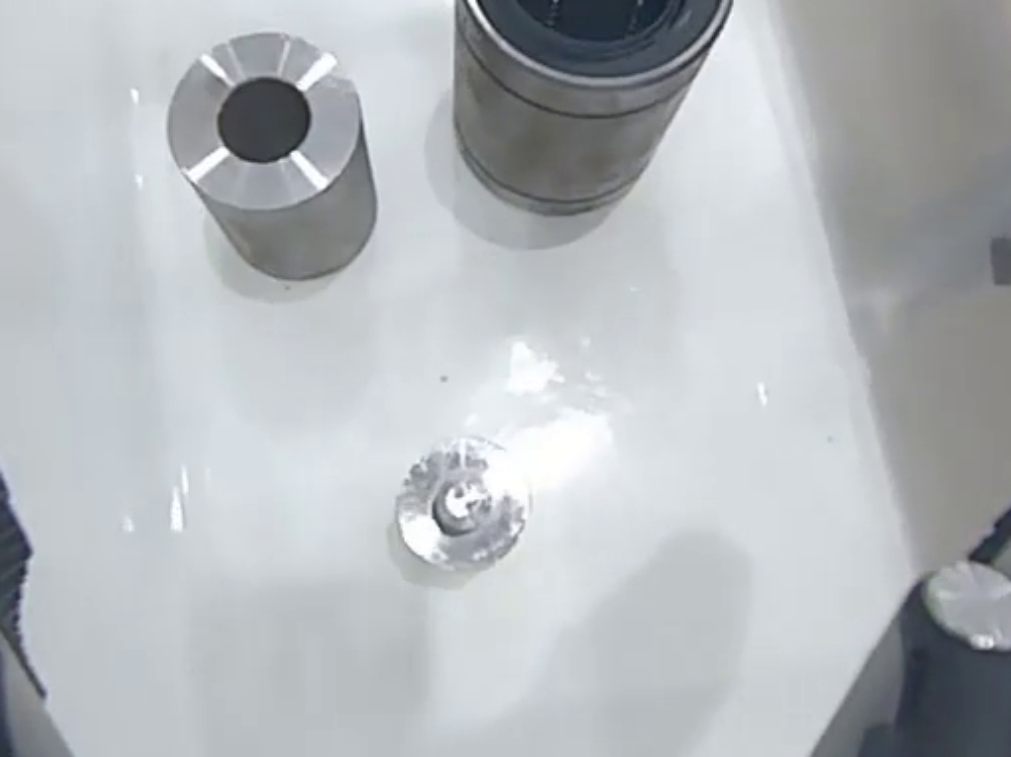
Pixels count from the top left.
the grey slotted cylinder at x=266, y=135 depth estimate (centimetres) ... 19
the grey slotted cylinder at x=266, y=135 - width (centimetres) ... 4
